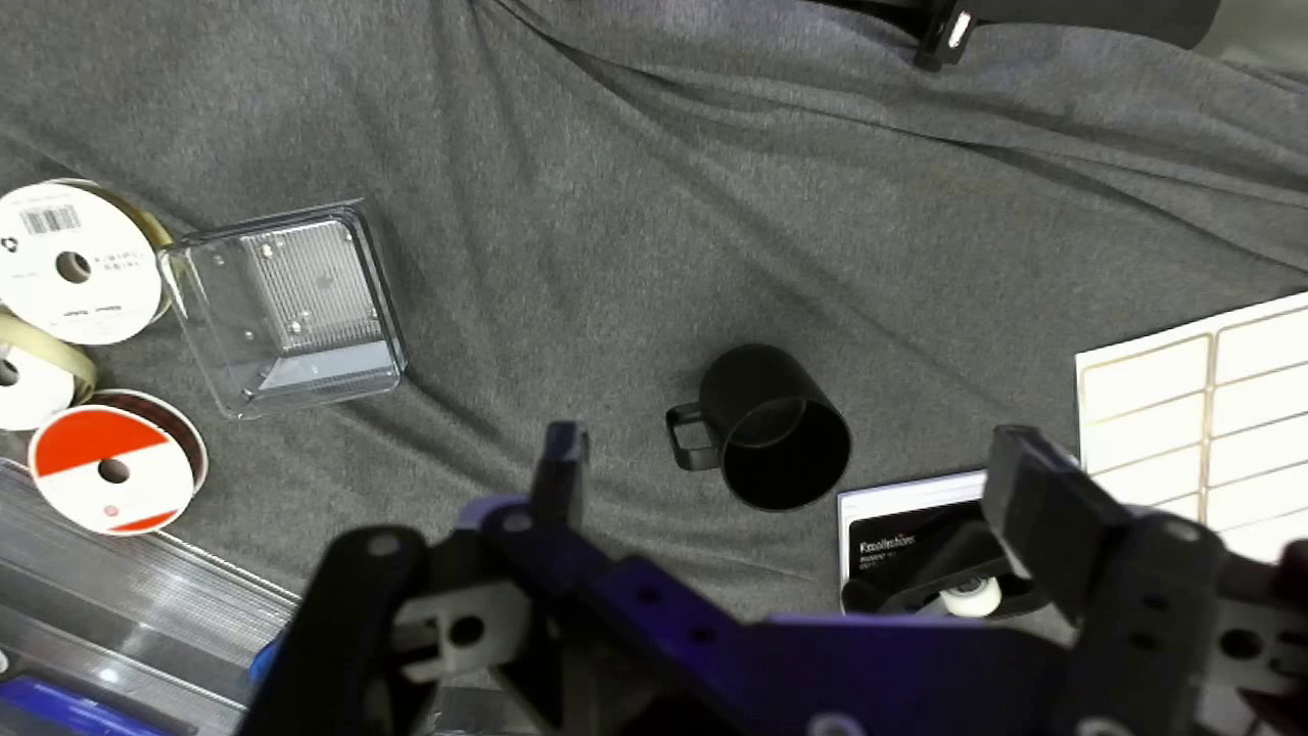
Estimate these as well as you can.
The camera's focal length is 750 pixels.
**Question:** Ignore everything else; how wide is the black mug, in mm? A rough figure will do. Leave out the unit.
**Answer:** 113

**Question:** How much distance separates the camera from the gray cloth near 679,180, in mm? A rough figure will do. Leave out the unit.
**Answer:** 486

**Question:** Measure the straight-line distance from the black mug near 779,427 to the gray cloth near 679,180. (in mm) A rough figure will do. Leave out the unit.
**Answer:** 183

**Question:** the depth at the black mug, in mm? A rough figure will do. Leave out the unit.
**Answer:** 526

